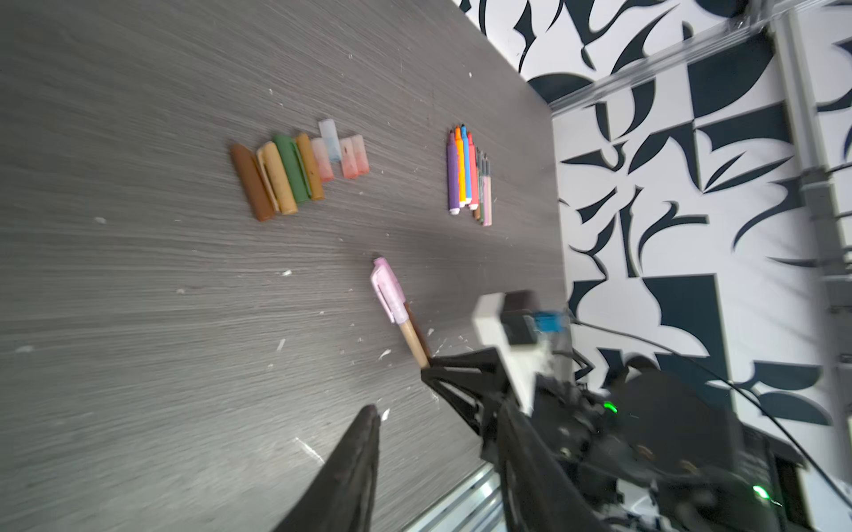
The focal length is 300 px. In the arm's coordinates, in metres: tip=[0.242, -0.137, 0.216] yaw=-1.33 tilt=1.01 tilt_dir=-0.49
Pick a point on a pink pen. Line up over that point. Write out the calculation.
Pink pen: pixel (386, 285)
Spot straight below the gripper: (240, 365)
Gap right in the picture ~ 0.129 m
Gap up in the picture ~ 0.068 m
Picture right, in the arm's axes = (cos(yaw), sin(yaw)) = (cos(-1.33), sin(-1.33)) = (0.238, -0.971)
Picture up, in the arm's axes = (-sin(yaw), cos(yaw)) = (0.971, 0.238)
Move = gap right * picture right + gap up * picture up = 0.129 * (0.238, -0.971) + 0.068 * (0.971, 0.238) = (0.097, -0.109) m
New position = tip + move = (0.242, -0.137) + (0.097, -0.109) = (0.339, -0.246) m
Length of the move = sqrt(0.097**2 + (-0.109)**2) = 0.146 m
Lined up before moving (within 0.02 m)? 0.146 >= 0.02, so no
